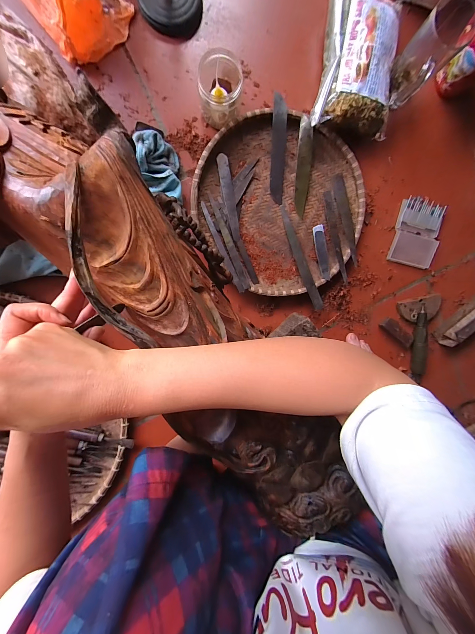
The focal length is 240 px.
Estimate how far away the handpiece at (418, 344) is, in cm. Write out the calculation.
Endpoints: (422, 304), (417, 383)
Real size ≈ 18.0 cm
Size in pixels = √((422 - 417)² + (383 - 304)²) = 79 px
Depth = focal length × real size / size in pixels = 240 × 18.0 / 79 = 54.7 cm
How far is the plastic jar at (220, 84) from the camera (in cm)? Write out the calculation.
Endpoints: (218, 48), (218, 130)
Real size ≈ 14.0 cm
Size in pixels = 130 - 48 = 82 px
Depth = focal length × real size / size in pixels = 240 × 14.0 / 82 = 41.0 cm
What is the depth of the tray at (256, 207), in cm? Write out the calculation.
Endpoints: (269, 108), (269, 296)
Real size ≈ 37.5 cm
Size in pixels = 296 - 108 = 188 px
Depth = focal length × real size / size in pixels = 240 × 37.5 / 188 = 47.9 cm
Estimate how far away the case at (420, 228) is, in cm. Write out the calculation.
Endpoints: (426, 198), (408, 266)
Real size ≈ 15.3 cm
Size in pixels = √((426 - 408)² + (266 - 198)²) = 70 px
Depth = focal length × real size / size in pixels = 240 × 15.3 / 70 = 52.5 cm
